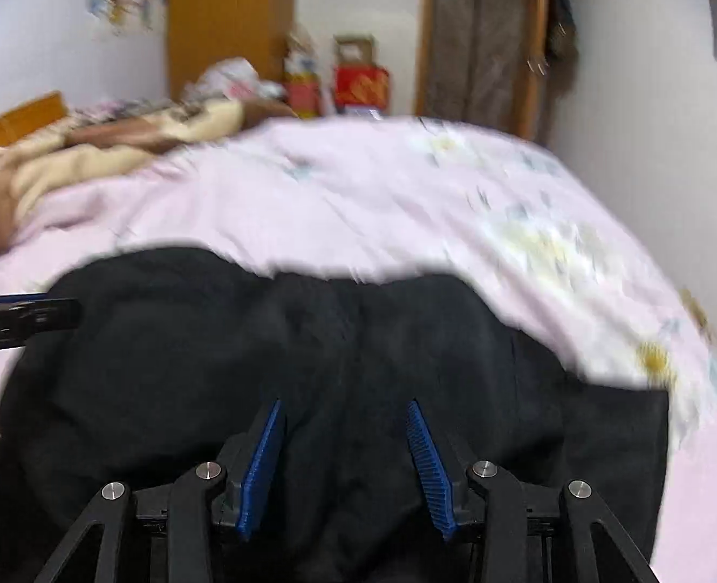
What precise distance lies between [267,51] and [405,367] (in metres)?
2.272

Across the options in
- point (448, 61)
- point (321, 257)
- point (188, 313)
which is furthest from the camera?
point (448, 61)

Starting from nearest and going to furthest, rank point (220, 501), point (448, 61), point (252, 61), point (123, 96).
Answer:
point (220, 501) → point (123, 96) → point (252, 61) → point (448, 61)

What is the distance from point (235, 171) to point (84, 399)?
525 mm

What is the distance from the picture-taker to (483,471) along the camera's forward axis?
70 mm

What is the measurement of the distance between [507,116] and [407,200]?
8.848 feet

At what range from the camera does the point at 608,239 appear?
36.9 cm

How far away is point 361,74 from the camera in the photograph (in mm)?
2039

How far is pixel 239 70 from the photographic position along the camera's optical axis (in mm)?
1445

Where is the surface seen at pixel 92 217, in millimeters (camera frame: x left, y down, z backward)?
(507, -158, -479)

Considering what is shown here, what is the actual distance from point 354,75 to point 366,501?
2.545 metres

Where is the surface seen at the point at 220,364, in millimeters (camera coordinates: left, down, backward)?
(62, 32, -140)

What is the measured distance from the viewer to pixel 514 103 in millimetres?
2219

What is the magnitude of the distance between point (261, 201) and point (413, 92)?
7.577 ft

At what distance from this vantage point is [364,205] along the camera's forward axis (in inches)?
18.75

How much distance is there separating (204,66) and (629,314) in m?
2.505

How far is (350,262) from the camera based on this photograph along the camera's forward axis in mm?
364

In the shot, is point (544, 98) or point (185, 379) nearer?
point (185, 379)

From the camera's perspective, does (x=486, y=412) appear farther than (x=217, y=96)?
No

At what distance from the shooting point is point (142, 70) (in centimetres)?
147.1

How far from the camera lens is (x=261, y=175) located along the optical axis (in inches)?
21.54

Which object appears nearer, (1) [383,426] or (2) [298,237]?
(1) [383,426]

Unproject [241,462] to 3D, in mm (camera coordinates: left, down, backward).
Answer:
(30, 43, -74)
